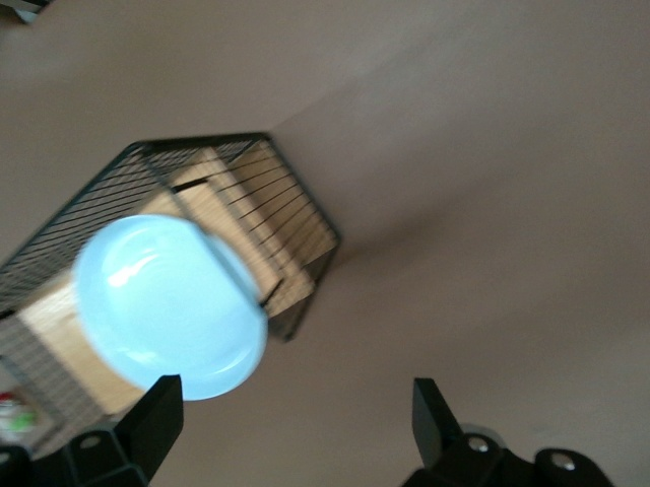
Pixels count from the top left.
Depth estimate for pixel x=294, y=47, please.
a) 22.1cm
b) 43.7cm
b) 43.7cm
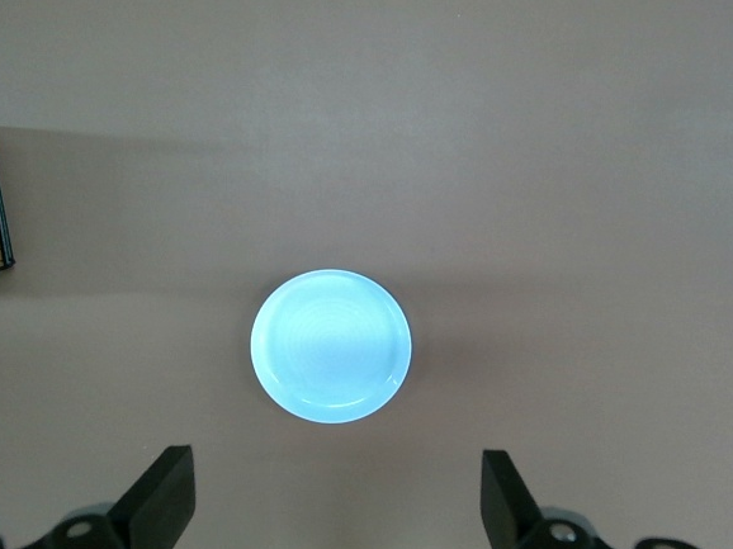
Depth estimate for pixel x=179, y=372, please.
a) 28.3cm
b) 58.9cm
b) 58.9cm
